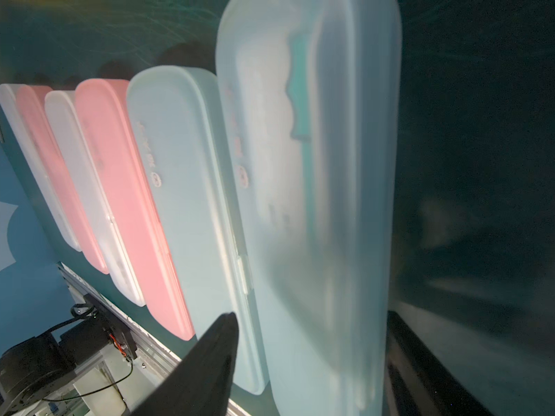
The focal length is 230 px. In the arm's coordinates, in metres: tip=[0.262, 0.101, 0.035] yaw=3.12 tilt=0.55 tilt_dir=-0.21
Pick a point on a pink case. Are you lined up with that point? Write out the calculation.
Pink case: pixel (100, 94)
Where the gripper would land: (316, 325)
Offset right in the picture ≈ -0.170 m
Offset up in the picture ≈ 0.083 m
Picture right, in the arm's axes = (cos(yaw), sin(yaw)) = (cos(3.12), sin(3.12)) = (-1.000, 0.022)
Picture up, in the arm's axes = (-sin(yaw), cos(yaw)) = (-0.022, -1.000)
Move = offset right × picture right + offset up × picture up = -0.170 × (-1.000, 0.022) + 0.083 × (-0.022, -1.000) = (0.168, -0.087) m
Goal = tip + move = (0.262, 0.101) + (0.168, -0.087) = (0.430, 0.014) m
Length of the move = √(0.168² + (-0.087)²) = 0.189 m
Lined up (within 0.02 m)? 0.189 ≥ 0.02, so no
